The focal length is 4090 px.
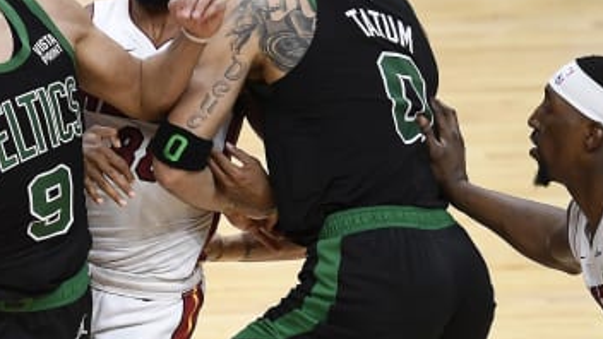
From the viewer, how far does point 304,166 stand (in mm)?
10462

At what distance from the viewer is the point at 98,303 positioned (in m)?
11.3

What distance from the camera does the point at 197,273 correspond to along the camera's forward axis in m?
11.6

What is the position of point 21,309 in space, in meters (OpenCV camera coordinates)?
(-0.72, 0.36, 10.52)

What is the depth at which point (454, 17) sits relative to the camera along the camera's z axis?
77.6ft

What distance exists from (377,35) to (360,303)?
28.8 inches

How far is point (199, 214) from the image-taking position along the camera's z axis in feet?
37.3

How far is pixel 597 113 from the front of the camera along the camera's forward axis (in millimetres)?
10169

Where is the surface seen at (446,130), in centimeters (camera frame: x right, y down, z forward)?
(38, -10, 1087)

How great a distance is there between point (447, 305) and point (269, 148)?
2.03ft

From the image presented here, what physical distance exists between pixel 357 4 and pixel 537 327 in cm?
533

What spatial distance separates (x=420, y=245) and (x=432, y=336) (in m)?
0.23

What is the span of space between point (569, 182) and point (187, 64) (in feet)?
3.33

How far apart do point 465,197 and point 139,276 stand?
99 centimetres

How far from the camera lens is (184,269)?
1139cm

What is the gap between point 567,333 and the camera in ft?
51.3

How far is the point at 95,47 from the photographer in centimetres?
1076

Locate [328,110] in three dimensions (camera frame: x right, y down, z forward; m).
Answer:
(0.07, -0.15, 10.38)
